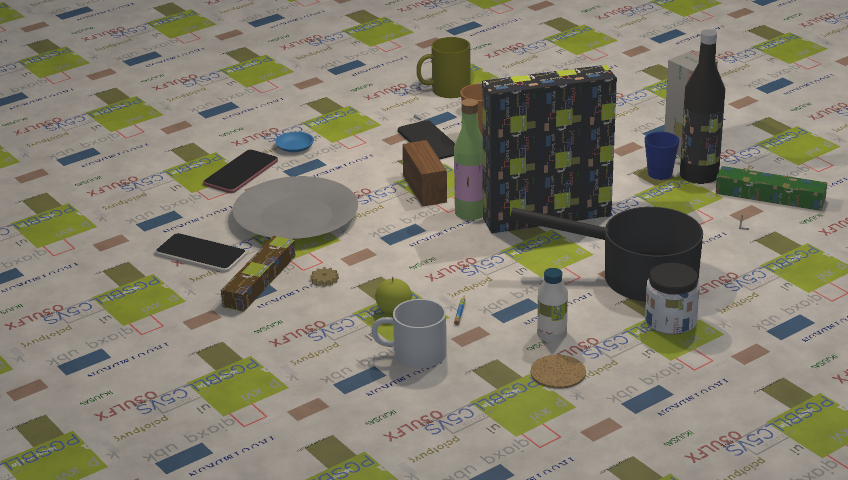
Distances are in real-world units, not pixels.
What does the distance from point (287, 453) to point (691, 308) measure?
0.73m

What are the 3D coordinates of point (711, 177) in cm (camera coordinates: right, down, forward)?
(55.5, -12.1, 338.7)

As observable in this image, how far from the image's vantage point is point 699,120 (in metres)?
3.32

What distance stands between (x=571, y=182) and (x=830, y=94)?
782mm

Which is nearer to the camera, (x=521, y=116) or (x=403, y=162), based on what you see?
(x=521, y=116)

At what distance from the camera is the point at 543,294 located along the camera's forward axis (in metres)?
2.90

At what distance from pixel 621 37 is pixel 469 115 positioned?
894 mm

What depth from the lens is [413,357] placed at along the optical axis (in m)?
2.87

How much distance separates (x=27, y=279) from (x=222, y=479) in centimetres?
70.6

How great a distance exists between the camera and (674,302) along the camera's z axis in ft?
9.54

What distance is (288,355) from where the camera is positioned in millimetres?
2920

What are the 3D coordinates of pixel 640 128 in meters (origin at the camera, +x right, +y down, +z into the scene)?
(0.443, -0.228, 3.592)

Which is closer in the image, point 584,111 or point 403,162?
point 584,111

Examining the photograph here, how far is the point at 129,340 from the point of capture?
2.97 m

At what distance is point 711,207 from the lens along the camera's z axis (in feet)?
10.86

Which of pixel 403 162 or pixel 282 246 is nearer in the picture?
pixel 282 246

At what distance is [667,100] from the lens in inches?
136.16
